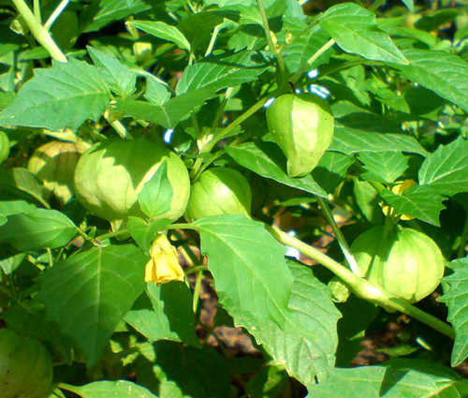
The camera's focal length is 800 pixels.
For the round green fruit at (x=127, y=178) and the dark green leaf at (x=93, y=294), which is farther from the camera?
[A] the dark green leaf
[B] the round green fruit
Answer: [B] the round green fruit
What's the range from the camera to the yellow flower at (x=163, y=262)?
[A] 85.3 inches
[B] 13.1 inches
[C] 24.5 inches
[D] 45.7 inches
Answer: [B] 13.1 inches
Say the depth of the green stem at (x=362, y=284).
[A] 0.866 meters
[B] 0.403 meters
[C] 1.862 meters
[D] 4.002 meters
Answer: [B] 0.403 meters
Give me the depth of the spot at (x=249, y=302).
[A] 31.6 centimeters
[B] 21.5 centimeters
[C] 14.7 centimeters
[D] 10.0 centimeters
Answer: [A] 31.6 centimeters
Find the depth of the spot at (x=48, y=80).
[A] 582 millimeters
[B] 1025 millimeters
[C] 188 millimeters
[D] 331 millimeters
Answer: [D] 331 millimeters
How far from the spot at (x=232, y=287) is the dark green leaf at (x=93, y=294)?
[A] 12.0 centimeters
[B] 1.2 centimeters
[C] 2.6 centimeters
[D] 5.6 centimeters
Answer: [D] 5.6 centimeters
